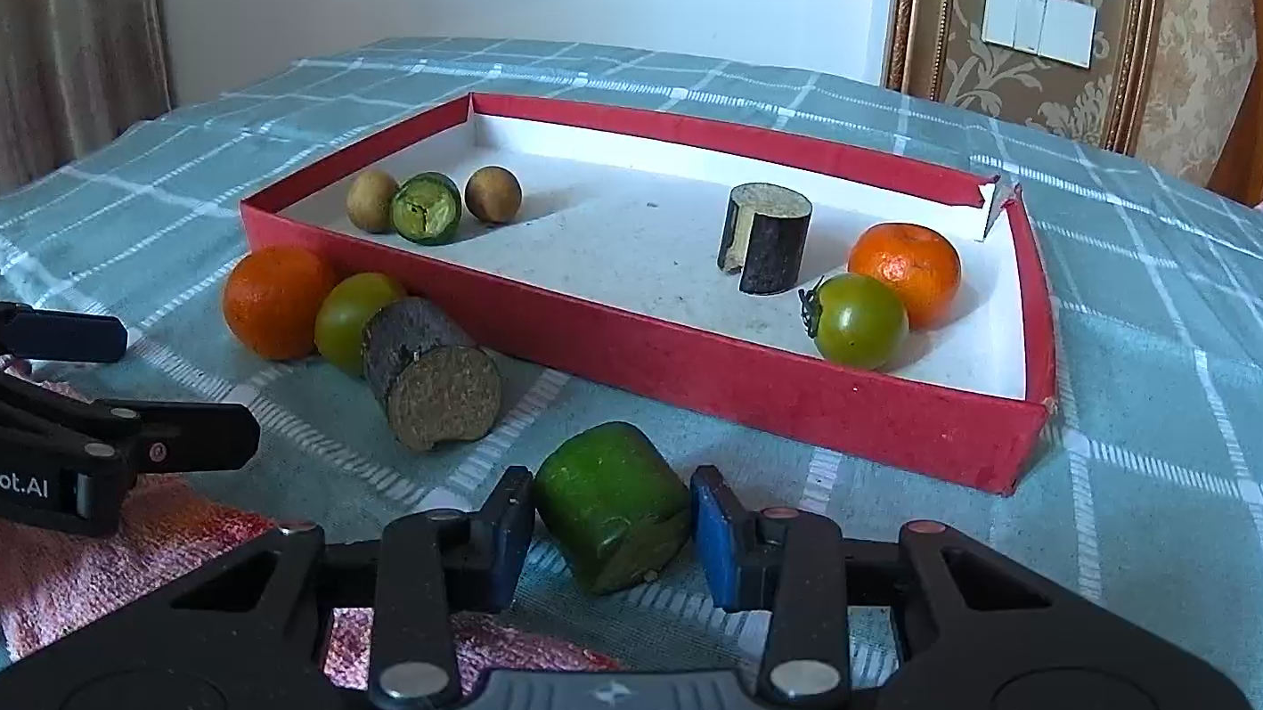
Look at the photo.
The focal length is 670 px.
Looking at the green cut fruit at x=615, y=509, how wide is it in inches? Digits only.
1.1
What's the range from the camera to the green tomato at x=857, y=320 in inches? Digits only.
8.0
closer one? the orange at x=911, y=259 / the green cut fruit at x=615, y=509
green cut fruit
